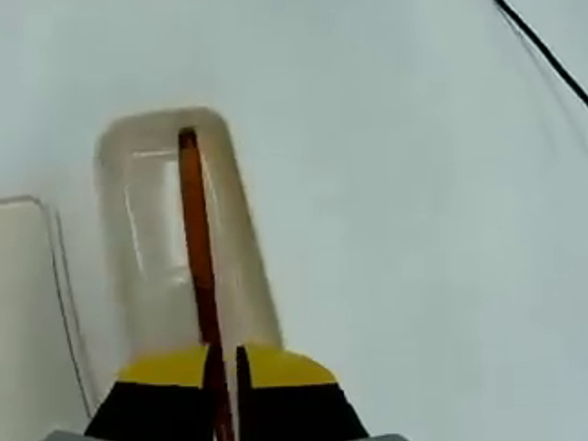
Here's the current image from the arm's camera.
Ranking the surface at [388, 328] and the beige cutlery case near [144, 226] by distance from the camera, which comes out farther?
the surface at [388, 328]
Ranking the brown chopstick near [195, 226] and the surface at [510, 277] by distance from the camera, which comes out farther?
the surface at [510, 277]
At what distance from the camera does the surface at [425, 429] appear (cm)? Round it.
16 cm
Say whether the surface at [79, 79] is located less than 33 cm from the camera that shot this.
yes
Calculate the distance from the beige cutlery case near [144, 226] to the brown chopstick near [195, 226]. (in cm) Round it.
2 cm
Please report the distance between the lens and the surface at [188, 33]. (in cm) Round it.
17 cm
